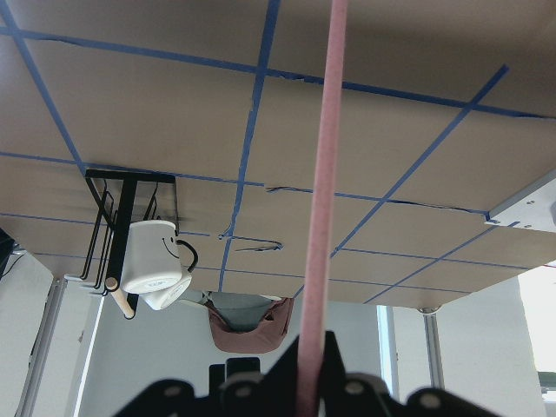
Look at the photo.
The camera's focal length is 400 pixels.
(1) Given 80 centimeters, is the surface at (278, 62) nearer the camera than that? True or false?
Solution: True.
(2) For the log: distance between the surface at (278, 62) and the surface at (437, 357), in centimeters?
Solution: About 127.2 centimeters.
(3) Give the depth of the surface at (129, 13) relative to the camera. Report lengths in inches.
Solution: About 14.1 inches.
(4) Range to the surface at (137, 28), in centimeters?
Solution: About 37.2 centimeters.
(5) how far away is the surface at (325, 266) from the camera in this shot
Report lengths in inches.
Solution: About 5.5 inches.
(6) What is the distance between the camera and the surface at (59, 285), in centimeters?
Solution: About 114.9 centimeters.
